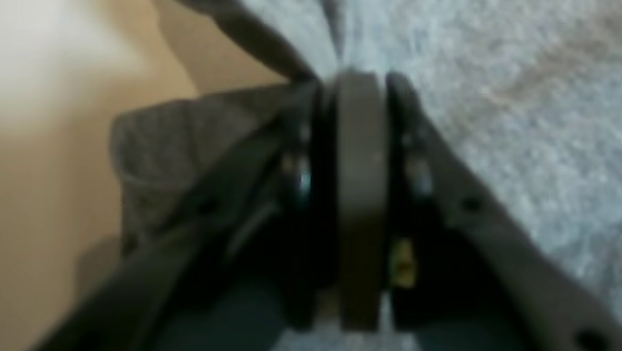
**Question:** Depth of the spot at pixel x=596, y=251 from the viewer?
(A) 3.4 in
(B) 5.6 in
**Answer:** (B)

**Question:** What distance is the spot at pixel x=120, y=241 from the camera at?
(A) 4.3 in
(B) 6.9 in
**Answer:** (B)

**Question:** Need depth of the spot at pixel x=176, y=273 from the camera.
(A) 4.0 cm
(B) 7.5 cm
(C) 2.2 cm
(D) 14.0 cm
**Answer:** (B)

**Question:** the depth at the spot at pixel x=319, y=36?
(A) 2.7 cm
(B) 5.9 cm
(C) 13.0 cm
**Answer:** (C)

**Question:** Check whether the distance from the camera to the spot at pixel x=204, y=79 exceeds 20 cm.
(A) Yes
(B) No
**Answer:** (B)

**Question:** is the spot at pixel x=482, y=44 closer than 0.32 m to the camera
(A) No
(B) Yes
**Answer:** (B)

